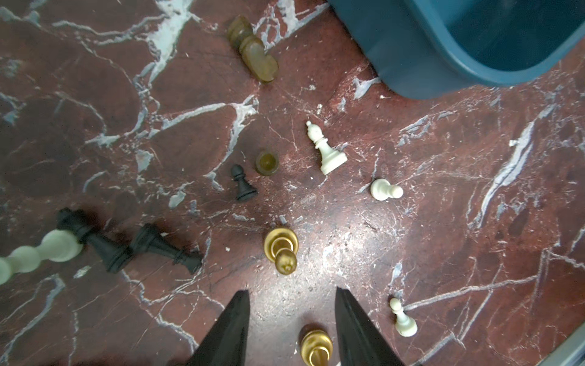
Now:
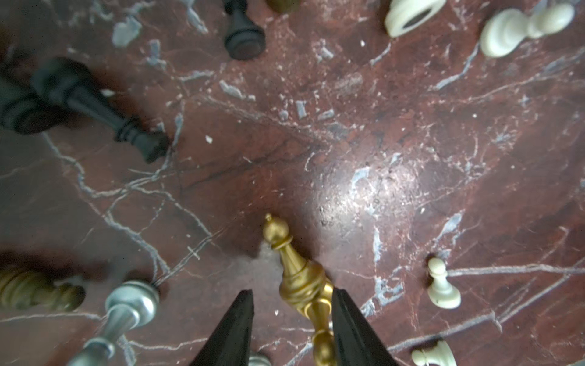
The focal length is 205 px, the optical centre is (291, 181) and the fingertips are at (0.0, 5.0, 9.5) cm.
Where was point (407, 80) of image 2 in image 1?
[341, 191]
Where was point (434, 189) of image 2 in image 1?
[377, 250]
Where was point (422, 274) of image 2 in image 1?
[389, 312]
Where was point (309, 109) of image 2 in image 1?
[287, 218]
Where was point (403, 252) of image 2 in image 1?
[370, 299]
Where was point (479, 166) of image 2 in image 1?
[400, 229]
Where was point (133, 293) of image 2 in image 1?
out of view
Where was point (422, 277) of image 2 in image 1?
[390, 315]
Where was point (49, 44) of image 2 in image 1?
[131, 214]
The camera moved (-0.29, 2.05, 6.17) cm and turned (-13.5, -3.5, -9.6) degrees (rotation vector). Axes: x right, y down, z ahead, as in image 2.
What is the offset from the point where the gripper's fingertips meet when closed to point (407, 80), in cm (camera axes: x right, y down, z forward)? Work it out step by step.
Match in image 1: (341, 191)
Lens distortion: small, but non-square pixels can throw off triangulation
Estimated depth ≈ 9.3 cm
Right of the camera ≈ 5.3 cm
Down from the camera ≈ -4.3 cm
From the fingertips = (right, down, depth) - fingertips = (5.3, -4.3, 9.3) - (0.0, 5.0, 9.5) = (5.3, -9.3, -0.2) cm
Between the fingers? no
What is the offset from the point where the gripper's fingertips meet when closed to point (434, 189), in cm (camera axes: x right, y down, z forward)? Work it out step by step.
Match in image 1: (377, 250)
Lens distortion: small
Without the rotation = (377, 250) rotated by (13.5, 3.5, 9.6) degrees = (378, 214)
Disparity in x = 378 - 434 = -56 px
Pixels from centre = 378 - 291 = 87 px
Depth = (focal length · move right - pixels from centre · move ahead) / disparity = (205 · (-0.29) - 87 · 6.17) / (-56) = (-59.45 - 536.79) / (-56) = -596.24 / (-56) = 10.6 cm
Right of the camera = (x - centre x) · depth / focal length = (434 - 291) · 10.6 / 205 = 7.4 cm
Down from the camera = (y - centre y) · depth / focal length = (189 - 181) · 10.6 / 205 = 0.4 cm
From the fingertips = (right, down, depth) - fingertips = (7.4, 0.4, 10.6) - (0.0, 5.0, 9.5) = (7.4, -4.6, 1.1) cm
Between the fingers? no
